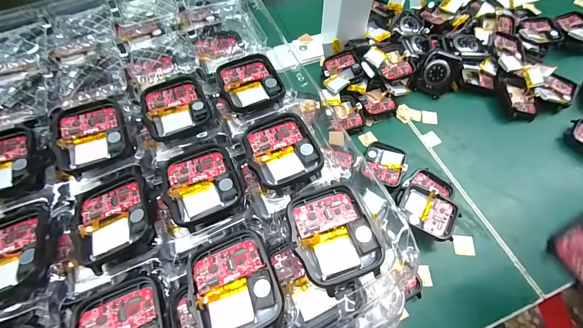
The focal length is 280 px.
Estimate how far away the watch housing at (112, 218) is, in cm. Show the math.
Edges: (101, 184), (101, 274)
Physical span ≈ 4.5 cm
Span in the image = 274 - 184 = 90 px
Depth = focal length × physical span / span in the image = 280 × 4.5 / 90 = 14.0 cm
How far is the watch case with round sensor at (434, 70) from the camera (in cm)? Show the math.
Edges: (449, 51), (427, 94)
Physical span ≈ 5.2 cm
Span in the image = √((449 - 427)² + (94 - 51)²) = 48 px
Depth = focal length × physical span / span in the image = 280 × 5.2 / 48 = 30.3 cm
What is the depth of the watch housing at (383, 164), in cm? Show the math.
Edges: (385, 143), (386, 186)
Physical span ≈ 3.9 cm
Span in the image = √((386 - 385)² + (186 - 143)²) = 43 px
Depth = focal length × physical span / span in the image = 280 × 3.9 / 43 = 25.4 cm
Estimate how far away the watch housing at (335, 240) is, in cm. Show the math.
Edges: (290, 201), (335, 295)
Physical span ≈ 5.0 cm
Span in the image = √((335 - 290)² + (295 - 201)²) = 104 px
Depth = focal length × physical span / span in the image = 280 × 5.0 / 104 = 13.5 cm
